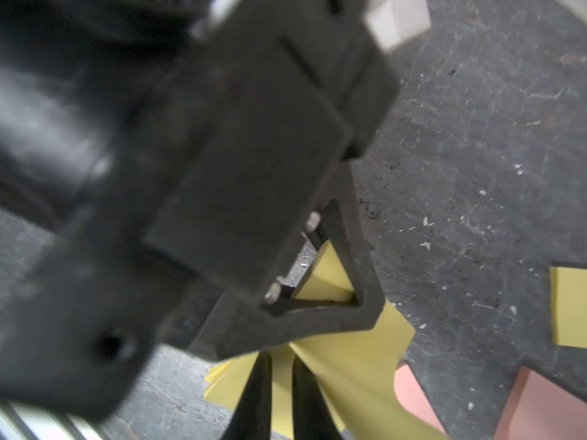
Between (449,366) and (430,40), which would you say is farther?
(430,40)

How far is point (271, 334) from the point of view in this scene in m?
0.07

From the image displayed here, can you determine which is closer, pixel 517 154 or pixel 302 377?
pixel 302 377

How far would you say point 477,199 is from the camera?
0.29 meters

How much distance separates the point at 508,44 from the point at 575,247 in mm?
241

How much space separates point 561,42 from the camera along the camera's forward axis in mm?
324

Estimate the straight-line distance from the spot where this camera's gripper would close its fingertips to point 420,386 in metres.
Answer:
0.24

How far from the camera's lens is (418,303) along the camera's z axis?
10.58 inches

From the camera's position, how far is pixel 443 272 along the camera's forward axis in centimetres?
27.5

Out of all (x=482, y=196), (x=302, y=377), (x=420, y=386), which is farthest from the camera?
(x=482, y=196)

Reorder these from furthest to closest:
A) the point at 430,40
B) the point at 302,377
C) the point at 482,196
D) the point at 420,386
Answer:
the point at 430,40 → the point at 482,196 → the point at 420,386 → the point at 302,377

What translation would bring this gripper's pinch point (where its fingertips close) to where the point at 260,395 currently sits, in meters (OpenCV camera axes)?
(-0.007, -0.004, -0.024)

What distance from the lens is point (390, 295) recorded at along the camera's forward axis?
0.27 meters

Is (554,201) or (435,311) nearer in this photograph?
(435,311)

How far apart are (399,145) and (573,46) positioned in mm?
262

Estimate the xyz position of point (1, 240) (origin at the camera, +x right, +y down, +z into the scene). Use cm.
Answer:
(-30.6, 2.0, 24.7)

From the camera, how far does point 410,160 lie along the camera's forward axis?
0.29 metres

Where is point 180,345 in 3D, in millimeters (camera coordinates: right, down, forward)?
(-24, 25, 51)

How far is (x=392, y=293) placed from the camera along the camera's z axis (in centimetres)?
26.8

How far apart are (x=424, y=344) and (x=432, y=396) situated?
0.05 m

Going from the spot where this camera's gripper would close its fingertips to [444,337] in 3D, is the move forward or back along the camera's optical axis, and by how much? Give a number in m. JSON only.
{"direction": "forward", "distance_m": 0.171}

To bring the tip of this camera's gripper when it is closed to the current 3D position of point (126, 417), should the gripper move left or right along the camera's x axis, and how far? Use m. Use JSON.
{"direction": "left", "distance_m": 0.160}

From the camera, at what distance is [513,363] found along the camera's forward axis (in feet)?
0.88

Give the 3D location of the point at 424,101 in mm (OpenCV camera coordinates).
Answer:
(156, -132, 300)

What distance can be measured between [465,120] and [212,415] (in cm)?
41.1

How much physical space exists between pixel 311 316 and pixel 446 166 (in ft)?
0.94
